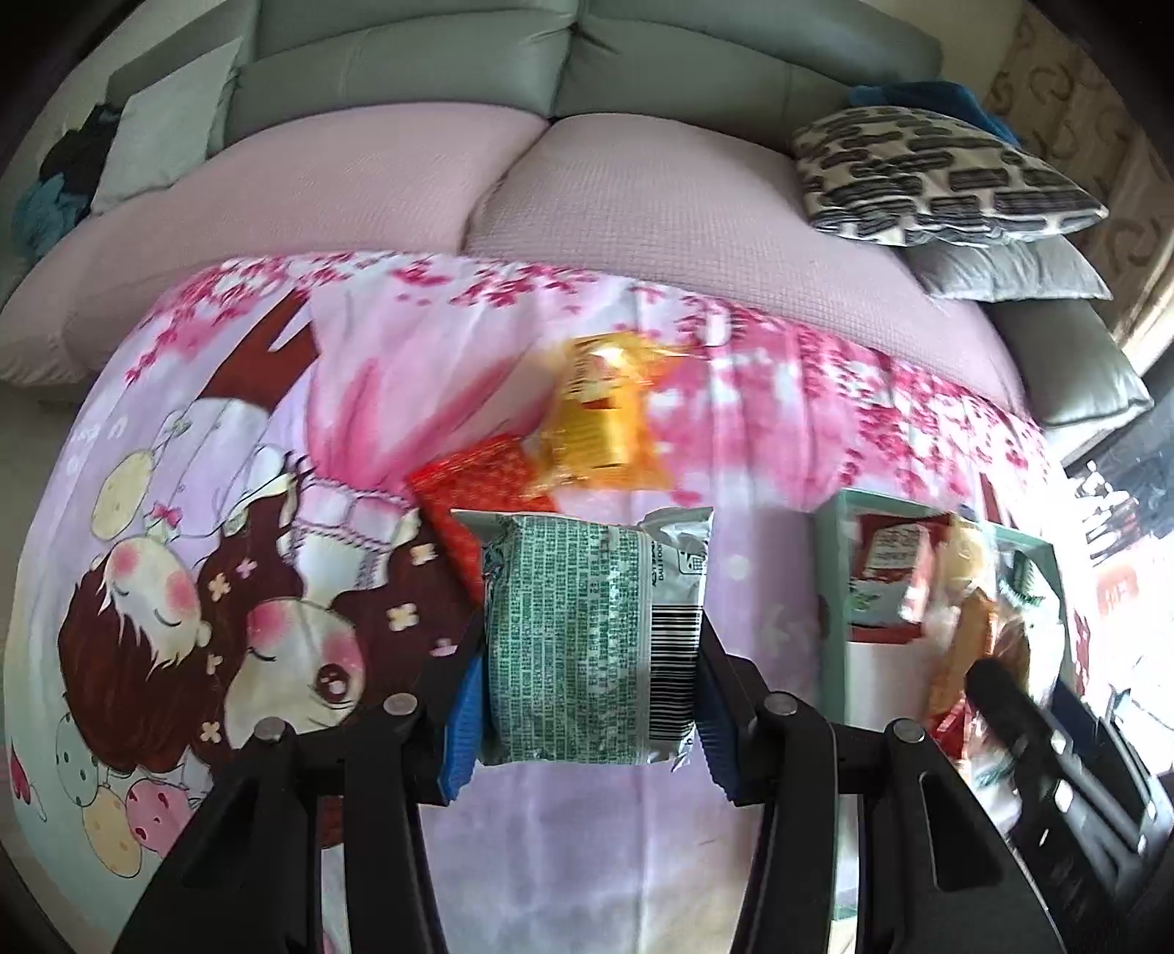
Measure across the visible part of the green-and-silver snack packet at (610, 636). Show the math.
Actual span: about 4.7 cm
Edge pixels: (486, 638), (699, 636)
Span in pixels = sqrt((699 - 486)^2 + (638 - 636)^2) = 213 px
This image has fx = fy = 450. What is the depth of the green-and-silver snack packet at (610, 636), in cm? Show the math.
Distance from the camera = focal length * actual span / span in pixels = 450 * 4.7 / 213 = 9.9 cm
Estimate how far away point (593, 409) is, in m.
0.193
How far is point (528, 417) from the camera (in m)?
0.239
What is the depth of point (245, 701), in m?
0.152
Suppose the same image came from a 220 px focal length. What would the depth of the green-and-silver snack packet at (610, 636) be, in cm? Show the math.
Distance from the camera = focal length * actual span / span in pixels = 220 * 4.7 / 213 = 4.9 cm
